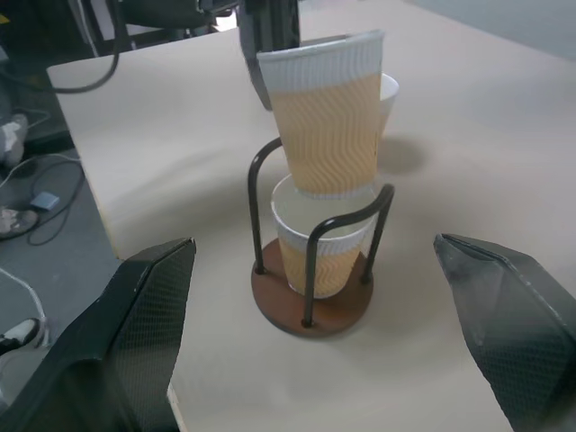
Report the depth value at the surface at (534,305). Round it. Don't use digits.
=> Six centimetres
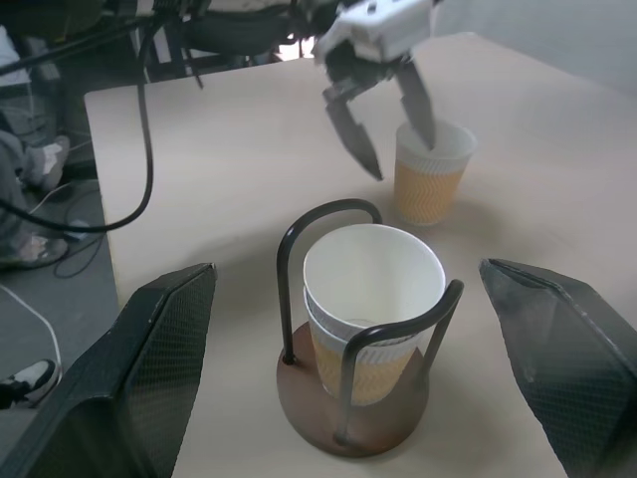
Report the depth value at the single paper cup at (430,172). Round it. Don't use digits.
=> Thirty-five centimetres
